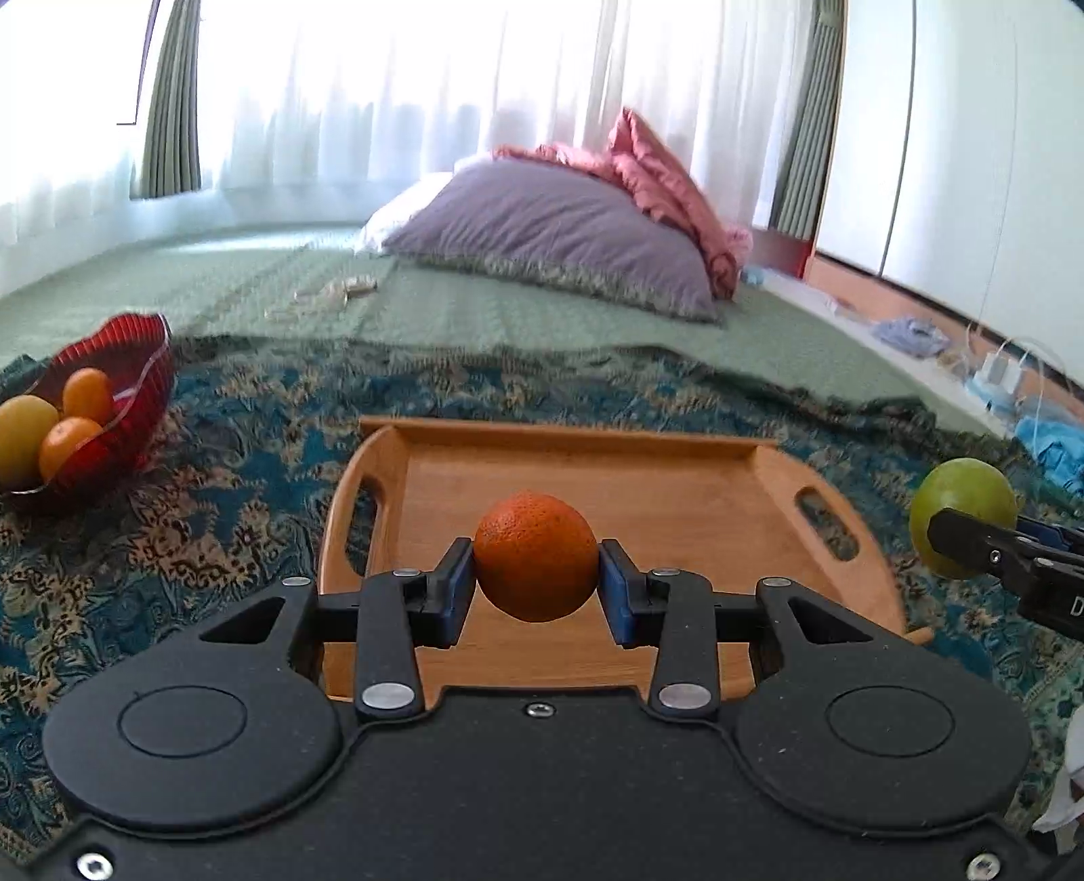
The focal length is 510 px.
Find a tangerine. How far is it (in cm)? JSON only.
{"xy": [536, 549], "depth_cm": 13.0}
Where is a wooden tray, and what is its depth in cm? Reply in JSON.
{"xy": [709, 506], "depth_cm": 37.7}
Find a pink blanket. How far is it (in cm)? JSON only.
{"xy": [637, 163], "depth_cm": 108.9}
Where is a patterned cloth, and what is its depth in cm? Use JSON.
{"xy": [223, 512], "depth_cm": 29.4}
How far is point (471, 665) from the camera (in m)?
0.23
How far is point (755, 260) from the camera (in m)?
1.78
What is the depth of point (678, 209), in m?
1.02
